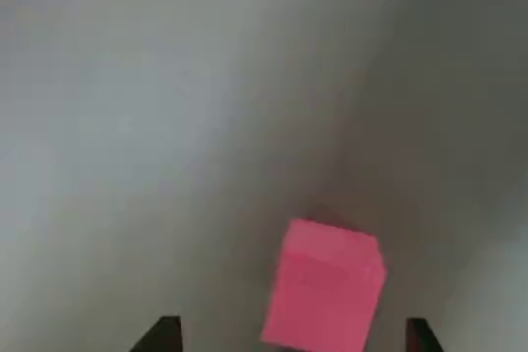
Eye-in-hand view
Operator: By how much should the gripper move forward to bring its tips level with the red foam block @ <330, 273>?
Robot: Approximately 4.9 cm.
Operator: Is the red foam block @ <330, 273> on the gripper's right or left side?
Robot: Right.
